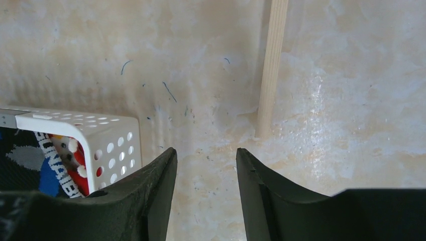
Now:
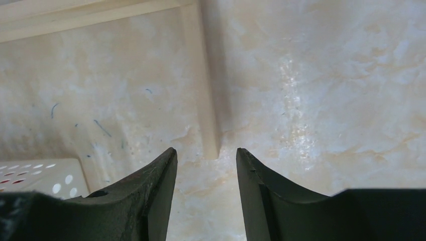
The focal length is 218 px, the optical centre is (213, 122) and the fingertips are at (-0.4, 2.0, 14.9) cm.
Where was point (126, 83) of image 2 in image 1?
[205, 49]
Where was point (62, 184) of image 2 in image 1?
[114, 144]
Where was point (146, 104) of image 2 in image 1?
[221, 73]
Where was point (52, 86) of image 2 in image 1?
[130, 42]
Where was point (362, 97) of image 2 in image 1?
out of view
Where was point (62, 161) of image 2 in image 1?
[120, 119]
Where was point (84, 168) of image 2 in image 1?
[141, 129]
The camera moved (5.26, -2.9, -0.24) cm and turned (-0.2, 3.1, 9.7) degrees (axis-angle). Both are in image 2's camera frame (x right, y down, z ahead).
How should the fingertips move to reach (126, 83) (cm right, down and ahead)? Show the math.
In image 1: (205, 49)
Lens distortion: small
Without the rotation = (205, 49) rotated by (0.2, -3.1, -9.7) degrees = (181, 51)
Parallax in x = 181 - 126 = 55 px
Pixels from centre = 181 - 213 = -32 px
Depth = (focal length · move right - pixels from centre · move ahead) / parallax = (218 · 5.26 - (-32) · (-0.24)) / 55 = (1146.68 - 7.68) / 55 = 1139 / 55 = 20.7 cm
Right of the camera = (x - centre x) · depth / focal length = (126 - 213) · 20.7 / 218 = -8.3 cm
Down from the camera = (y - centre y) · depth / focal length = (83 - 122) · 20.7 / 218 = -3.7 cm
Offset = (right, down, depth) - fingertips = (-8.3, -3.7, 20.7) - (-0.4, 2.0, 14.9) = (-7.9, -5.7, 5.8) cm
Between the fingers? no
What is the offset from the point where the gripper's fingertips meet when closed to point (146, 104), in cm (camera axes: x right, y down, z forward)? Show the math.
In image 1: (221, 73)
Lens distortion: small
Without the rotation = (221, 73) rotated by (0.2, -3.1, -9.7) degrees = (201, 73)
Parallax in x = 201 - 146 = 55 px
Pixels from centre = 201 - 213 = -12 px
Depth = (focal length · move right - pixels from centre · move ahead) / parallax = (218 · 5.26 - (-12) · (-0.24)) / 55 = (1146.68 - 2.88) / 55 = 1143.8 / 55 = 20.8 cm
Right of the camera = (x - centre x) · depth / focal length = (146 - 213) · 20.8 / 218 = -6.4 cm
Down from the camera = (y - centre y) · depth / focal length = (104 - 122) · 20.8 / 218 = -1.7 cm
Offset = (right, down, depth) - fingertips = (-6.4, -1.7, 20.8) - (-0.4, 2.0, 14.9) = (-6.0, -3.7, 5.9) cm
Between the fingers? no
